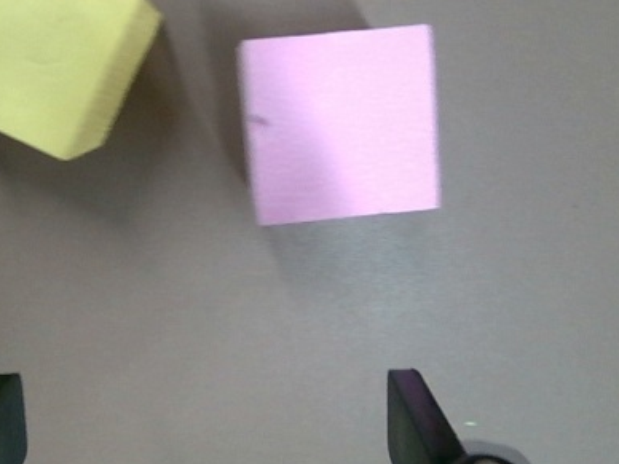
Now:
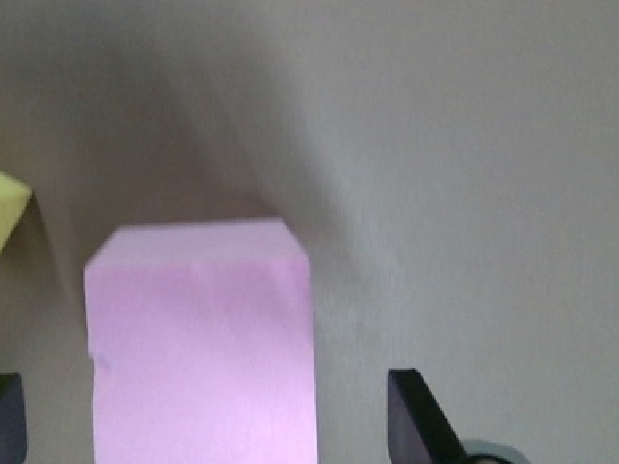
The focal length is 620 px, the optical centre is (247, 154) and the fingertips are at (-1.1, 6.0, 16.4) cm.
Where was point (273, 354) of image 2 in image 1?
[401, 111]
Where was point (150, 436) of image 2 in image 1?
[301, 178]
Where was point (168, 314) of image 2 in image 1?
[313, 79]
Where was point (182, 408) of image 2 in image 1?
[327, 156]
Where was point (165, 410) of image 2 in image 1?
[312, 157]
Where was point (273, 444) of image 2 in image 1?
[401, 185]
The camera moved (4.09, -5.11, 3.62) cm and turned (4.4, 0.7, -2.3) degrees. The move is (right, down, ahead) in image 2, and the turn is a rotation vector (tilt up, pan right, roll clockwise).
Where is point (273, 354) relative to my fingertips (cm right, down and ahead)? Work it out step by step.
Same point in image 1: (401, 111)
Lens distortion: small
With the camera's turn undone = (401, 111) rotated by (-4.4, -0.7, 2.3) degrees = (393, 165)
Disparity in y = 165 - 354 = -189 px
Pixels from centre = 165 - 154 = 11 px
Depth = (focal length * move down - pixels from centre * move ahead) / disparity = (620 * (-5.11) - 11 * 3.62) / (-189) = (-3168.2 - 39.82) / (-189) = -3208.02 / (-189) = 17.0 cm
Right of the camera = (x - centre x) * depth / focal length = (273 - 247) * 17.0 / 620 = 0.7 cm
Down from the camera = (y - centre y) * depth / focal length = (354 - 154) * 17.0 / 620 = 5.5 cm
Offset = (right, down, depth) - fingertips = (0.7, 5.5, 17.0) - (-1.1, 6.0, 16.4) = (1.8, -0.5, 0.6) cm
Between the fingers? maybe
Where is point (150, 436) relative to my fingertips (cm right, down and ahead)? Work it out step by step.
Same point in image 1: (301, 178)
Lens distortion: small
With the camera's turn undone = (301, 178) rotated by (-4.4, -0.7, 2.3) degrees = (292, 228)
Disparity in y = 228 - 436 = -208 px
Pixels from centre = 228 - 154 = 74 px
Depth = (focal length * move down - pixels from centre * move ahead) / disparity = (620 * (-5.11) - 74 * 3.62) / (-208) = (-3168.2 - 267.88) / (-208) = -3436.08 / (-208) = 16.5 cm
Right of the camera = (x - centre x) * depth / focal length = (150 - 247) * 16.5 / 620 = -2.6 cm
Down from the camera = (y - centre y) * depth / focal length = (436 - 154) * 16.5 / 620 = 7.5 cm
Offset = (right, down, depth) - fingertips = (-2.6, 7.5, 16.5) - (-1.1, 6.0, 16.4) = (-1.5, 1.5, 0.1) cm
Between the fingers? maybe
